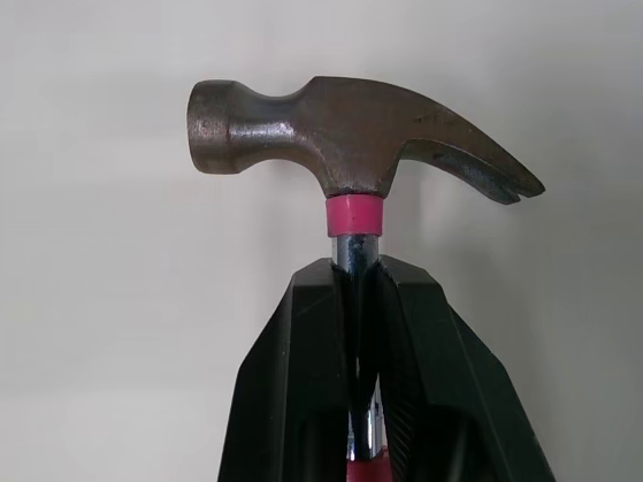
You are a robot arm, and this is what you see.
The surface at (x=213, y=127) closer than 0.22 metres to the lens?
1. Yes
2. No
1
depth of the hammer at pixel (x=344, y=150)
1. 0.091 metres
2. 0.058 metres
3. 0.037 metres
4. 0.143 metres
1
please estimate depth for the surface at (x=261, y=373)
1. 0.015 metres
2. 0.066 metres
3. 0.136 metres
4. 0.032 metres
2
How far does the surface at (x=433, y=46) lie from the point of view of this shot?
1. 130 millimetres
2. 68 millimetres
1
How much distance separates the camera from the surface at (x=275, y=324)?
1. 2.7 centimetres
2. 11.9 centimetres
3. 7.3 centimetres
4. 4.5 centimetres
3
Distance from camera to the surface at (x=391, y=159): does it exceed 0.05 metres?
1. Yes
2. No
1
